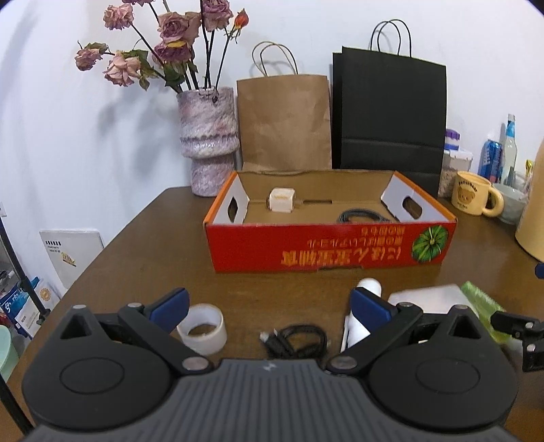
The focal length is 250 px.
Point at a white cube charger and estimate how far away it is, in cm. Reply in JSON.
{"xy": [281, 201], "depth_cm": 45.8}
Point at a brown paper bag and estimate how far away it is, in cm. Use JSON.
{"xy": [284, 122], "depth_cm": 51.6}
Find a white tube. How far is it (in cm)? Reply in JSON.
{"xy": [355, 331], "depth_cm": 20.0}
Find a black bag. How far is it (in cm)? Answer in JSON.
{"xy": [389, 116], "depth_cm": 44.9}
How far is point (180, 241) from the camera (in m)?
0.390
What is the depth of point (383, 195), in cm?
49.0
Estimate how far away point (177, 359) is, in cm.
5.9
